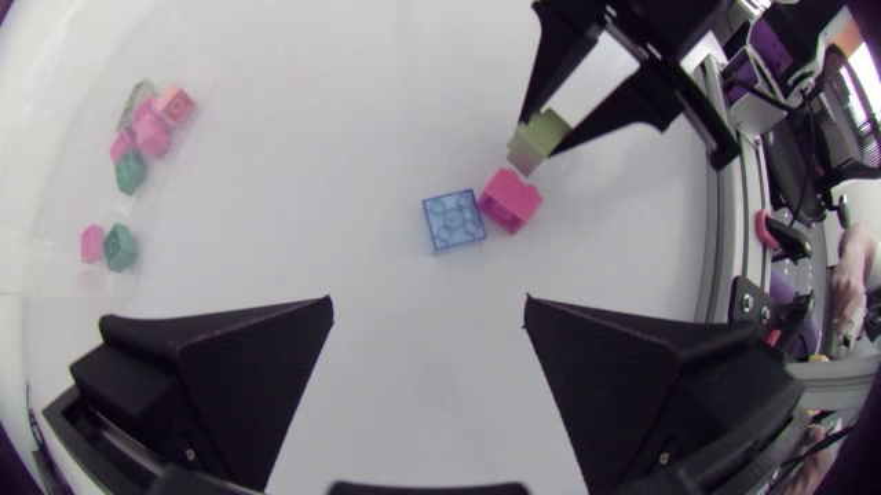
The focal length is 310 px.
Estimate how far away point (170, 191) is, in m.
0.205
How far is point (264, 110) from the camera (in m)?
0.223
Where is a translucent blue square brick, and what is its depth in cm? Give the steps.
Location: (454, 219)
Opposite edges: (429, 226), (480, 213)
Span in pixels = sqrt((480 - 429)^2 + (226 - 213)^2) = 53 px
Real span: about 3.1 cm
Distance from the camera = focal length * real span / span in pixels = 310 * 3.1 / 53 = 18.1 cm
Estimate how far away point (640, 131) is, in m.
0.221
